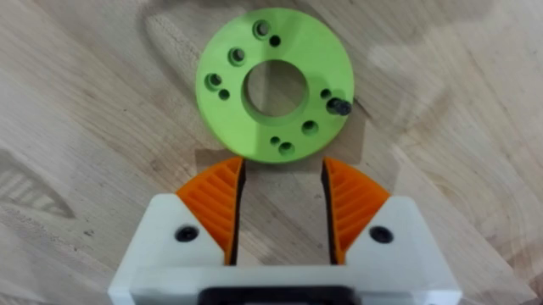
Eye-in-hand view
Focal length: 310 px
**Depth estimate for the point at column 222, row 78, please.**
6.6 inches, roughly.

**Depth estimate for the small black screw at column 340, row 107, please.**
6.7 inches, roughly.

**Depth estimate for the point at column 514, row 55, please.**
7.2 inches, roughly.

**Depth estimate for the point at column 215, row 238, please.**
4.6 inches, roughly.

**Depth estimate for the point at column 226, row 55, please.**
6.4 inches, roughly.

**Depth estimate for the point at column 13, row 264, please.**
9.9 inches, roughly.

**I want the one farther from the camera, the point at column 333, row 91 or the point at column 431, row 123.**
The point at column 431, row 123 is farther.

